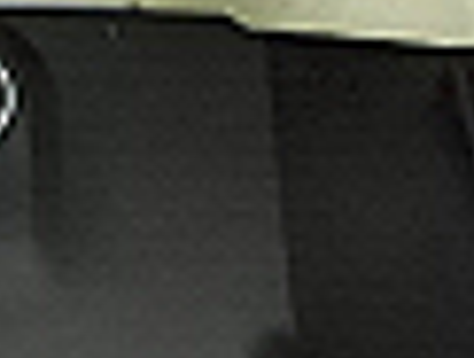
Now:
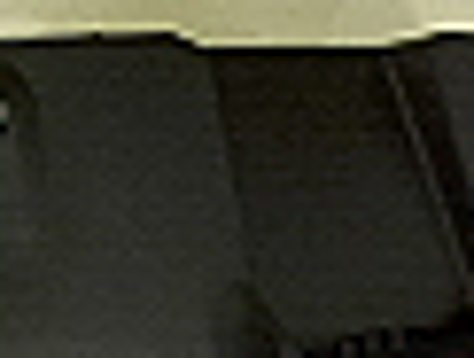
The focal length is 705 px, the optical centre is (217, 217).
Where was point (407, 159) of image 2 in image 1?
[471, 188]
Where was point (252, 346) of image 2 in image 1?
out of view
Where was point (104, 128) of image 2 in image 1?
[135, 130]
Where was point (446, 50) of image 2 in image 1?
out of view
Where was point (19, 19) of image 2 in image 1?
out of view
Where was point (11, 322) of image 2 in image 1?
out of view
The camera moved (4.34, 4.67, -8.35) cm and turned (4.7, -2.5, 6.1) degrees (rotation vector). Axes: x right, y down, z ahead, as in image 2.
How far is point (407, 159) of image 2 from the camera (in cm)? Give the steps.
In image 1: (471, 188)
Lens distortion: small
Corrected for the turn = (471, 188) rotated by (-4.7, 2.5, -6.1) degrees = (504, 217)
Shift in x = 504 - 407 = 97 px
Pixels from centre = 504 - 217 = 287 px
Depth = (focal length * move right - pixels from centre * move ahead) / shift = (705 * 4.34 - 287 * (-8.35)) / 97 = (3059.7 - (-2396.45)) / 97 = 5456.15 / 97 = 56.2 cm
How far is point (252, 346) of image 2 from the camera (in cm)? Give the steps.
In image 1: out of view, so can't triangulate
Depth by eye ~ 42.9 cm
